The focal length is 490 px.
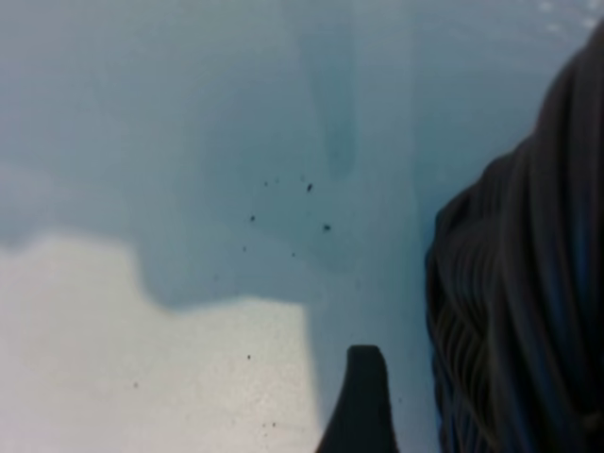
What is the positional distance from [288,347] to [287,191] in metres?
0.055

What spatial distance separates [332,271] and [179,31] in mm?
91

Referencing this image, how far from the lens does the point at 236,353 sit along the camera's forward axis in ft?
0.551

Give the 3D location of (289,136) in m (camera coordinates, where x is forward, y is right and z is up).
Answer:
(0.158, -0.006, 0.025)

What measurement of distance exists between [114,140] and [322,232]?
0.237 feet

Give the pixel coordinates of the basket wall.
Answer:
[528, 312]

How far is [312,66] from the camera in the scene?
15.5 centimetres

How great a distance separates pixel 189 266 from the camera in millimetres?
161

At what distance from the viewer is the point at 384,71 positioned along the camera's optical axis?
15.8cm

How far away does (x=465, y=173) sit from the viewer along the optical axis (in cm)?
16.8

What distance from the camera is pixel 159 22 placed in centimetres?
14.9

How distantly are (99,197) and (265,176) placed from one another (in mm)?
53

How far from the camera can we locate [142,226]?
0.158 meters

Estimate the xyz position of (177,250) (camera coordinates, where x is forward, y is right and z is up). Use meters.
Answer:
(0.160, -0.043, -0.012)

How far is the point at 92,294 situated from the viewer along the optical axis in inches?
6.26
